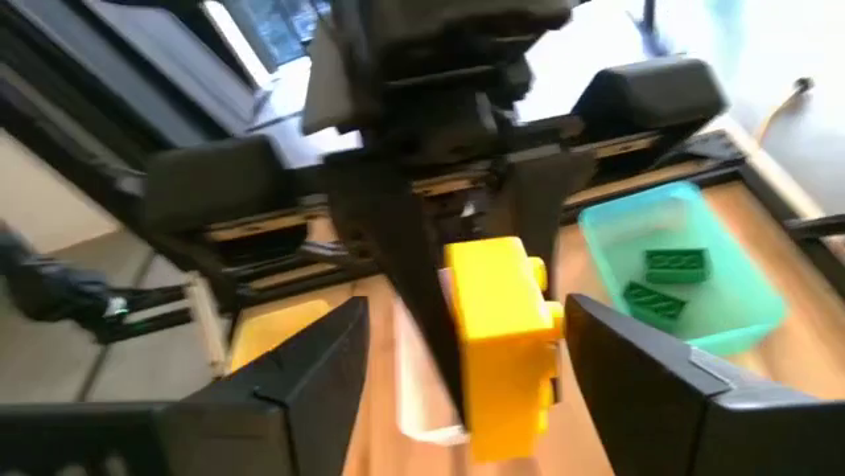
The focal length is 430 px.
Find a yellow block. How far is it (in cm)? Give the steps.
Location: (508, 321)
Edge pixels: (462, 353), (556, 341)
Span in pixels = sqrt((556 - 462)**2 + (353 - 341)**2) = 95 px
Real span ~ 2.4 cm
Depth = focal length * real span / span in pixels = 430 * 2.4 / 95 = 10.9 cm
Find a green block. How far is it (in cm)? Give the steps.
Location: (676, 266)
Edge pixels: (677, 249), (677, 283)
Span in pixels = 283 - 249 = 34 px
Real span ~ 3.8 cm
Depth = focal length * real span / span in pixels = 430 * 3.8 / 34 = 48.1 cm
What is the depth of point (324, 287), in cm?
64.5
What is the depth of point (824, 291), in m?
0.425
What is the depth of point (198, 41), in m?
2.840
